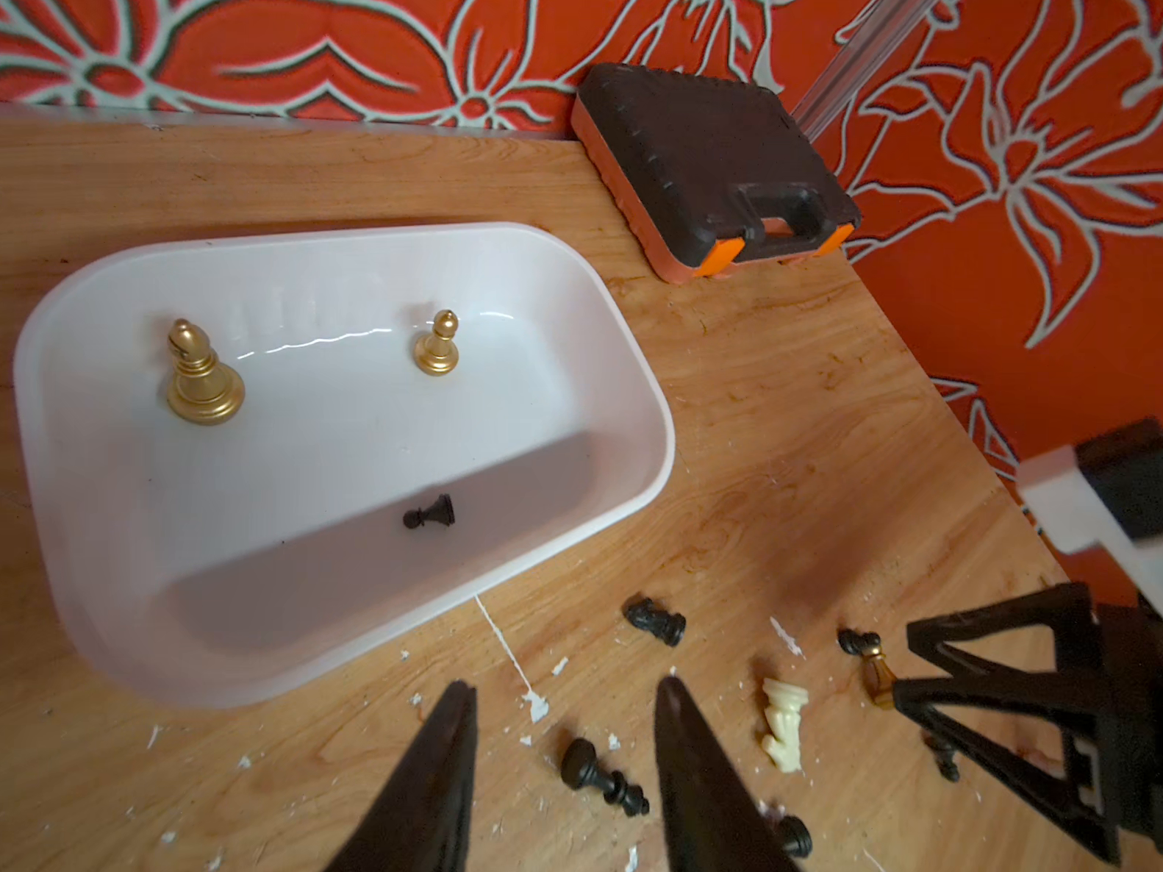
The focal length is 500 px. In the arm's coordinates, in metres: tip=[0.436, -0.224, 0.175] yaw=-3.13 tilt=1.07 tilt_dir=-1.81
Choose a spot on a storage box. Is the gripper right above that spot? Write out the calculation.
Storage box: pixel (642, 392)
Going straight down, the gripper lands at: (423, 724)
Gap right in the image: about 0.088 m
Gap up in the image: about 0.148 m
Image right, in the arm's axes = (cos(yaw), sin(yaw)) = (cos(-3.13), sin(-3.13)) = (-1.000, -0.012)
Image up, in the arm's axes = (-sin(yaw), cos(yaw)) = (0.012, -1.000)
Move = gap right * image right + gap up * image up = 0.088 * (-1.000, -0.012) + 0.148 * (0.012, -1.000) = (-0.086, -0.149) m
New position = tip + move = (0.436, -0.224) + (-0.086, -0.149) = (0.350, -0.373) m
Distance to move = sqrt((-0.086)^2 + (-0.149)^2) = 0.172 m
Lined up (within 0.02 m)? 0.172 >= 0.02, so no
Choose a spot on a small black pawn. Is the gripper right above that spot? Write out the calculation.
Small black pawn: pixel (428, 513)
Going straight down, the gripper lands at: (423, 724)
Gap right in the image: about -0.010 m
Gap up in the image: about 0.086 m
Image right, in the arm's axes = (cos(yaw), sin(yaw)) = (cos(-3.13), sin(-3.13)) = (-1.000, -0.012)
Image up, in the arm's axes = (-sin(yaw), cos(yaw)) = (0.012, -1.000)
Move = gap right * image right + gap up * image up = -0.010 * (-1.000, -0.012) + 0.086 * (0.012, -1.000) = (0.011, -0.086) m
New position = tip + move = (0.436, -0.224) + (0.011, -0.086) = (0.447, -0.310) m
Distance to move = sqrt(0.011^2 + (-0.086)^2) = 0.087 m
Lined up (within 0.02 m)? 0.087 >= 0.02, so no
